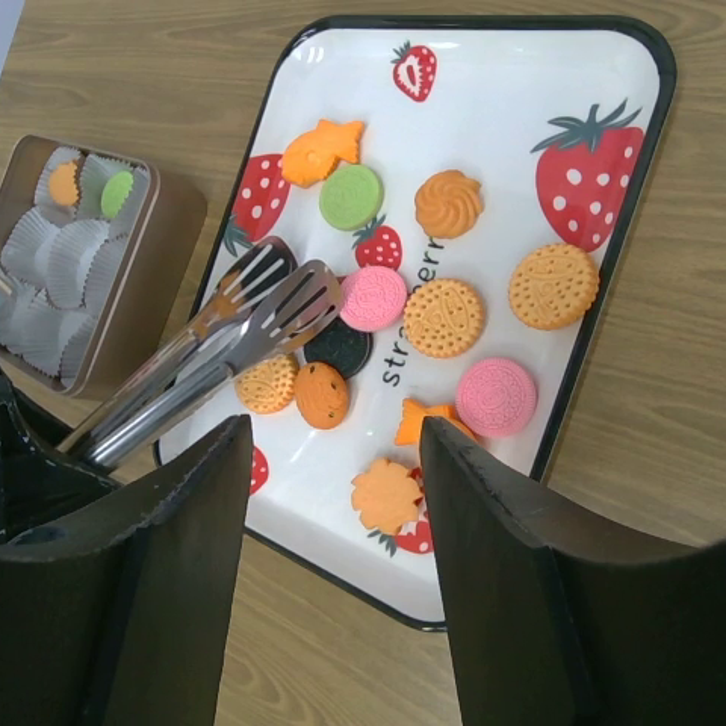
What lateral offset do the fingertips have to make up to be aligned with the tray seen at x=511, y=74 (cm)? right by 10.8cm
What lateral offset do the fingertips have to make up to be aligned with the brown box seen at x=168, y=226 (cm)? left by 12.1cm
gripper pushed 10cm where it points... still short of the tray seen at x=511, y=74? yes
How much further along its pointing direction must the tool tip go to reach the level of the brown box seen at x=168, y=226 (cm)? 27.1cm
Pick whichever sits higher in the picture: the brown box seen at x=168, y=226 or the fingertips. the brown box seen at x=168, y=226
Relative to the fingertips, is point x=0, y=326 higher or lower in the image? higher
